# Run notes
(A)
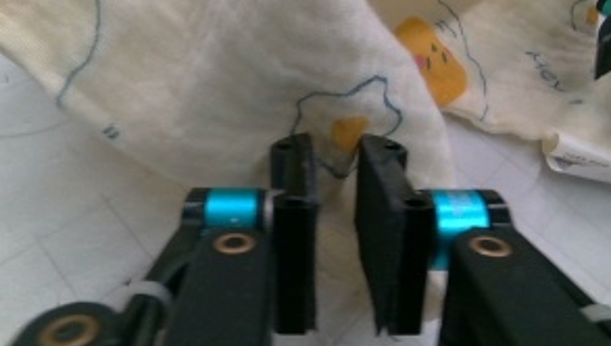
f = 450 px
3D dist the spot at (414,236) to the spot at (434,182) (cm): 4.1
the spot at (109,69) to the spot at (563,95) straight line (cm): 17.2
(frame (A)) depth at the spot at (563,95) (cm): 18.5
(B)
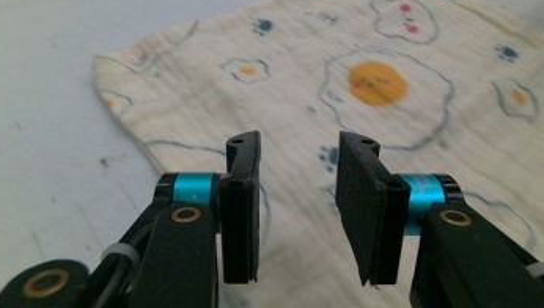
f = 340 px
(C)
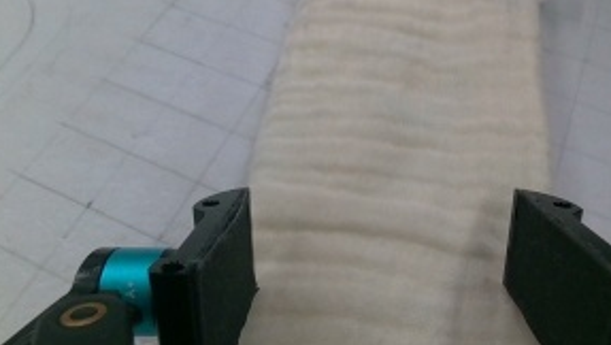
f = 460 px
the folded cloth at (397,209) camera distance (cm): 9.9
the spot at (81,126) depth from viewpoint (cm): 14.8
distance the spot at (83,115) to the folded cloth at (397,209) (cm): 10.5
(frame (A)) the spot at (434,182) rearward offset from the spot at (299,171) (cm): 2.9
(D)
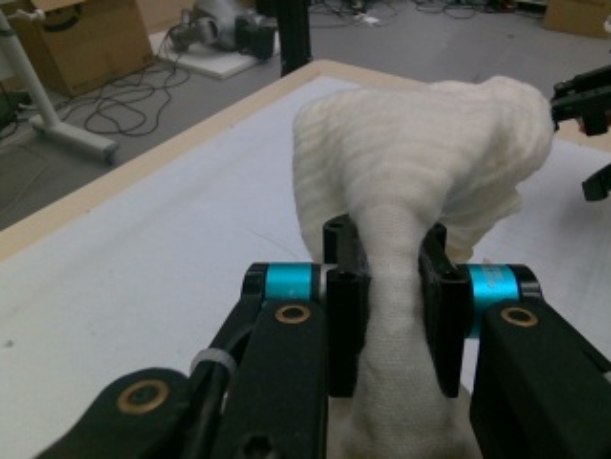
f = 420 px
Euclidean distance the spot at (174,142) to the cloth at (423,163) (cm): 48.2
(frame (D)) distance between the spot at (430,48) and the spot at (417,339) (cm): 269.4
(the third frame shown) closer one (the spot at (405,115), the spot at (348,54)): spot at (405,115)
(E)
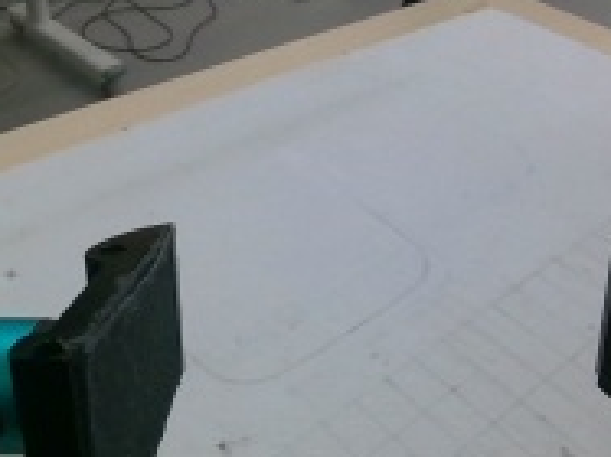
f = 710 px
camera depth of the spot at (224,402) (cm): 31.1
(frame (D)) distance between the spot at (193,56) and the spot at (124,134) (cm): 82.4
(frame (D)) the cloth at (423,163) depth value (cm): 9.9
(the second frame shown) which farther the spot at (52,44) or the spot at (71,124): spot at (52,44)
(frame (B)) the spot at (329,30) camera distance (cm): 24.1
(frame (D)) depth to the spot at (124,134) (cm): 186.3
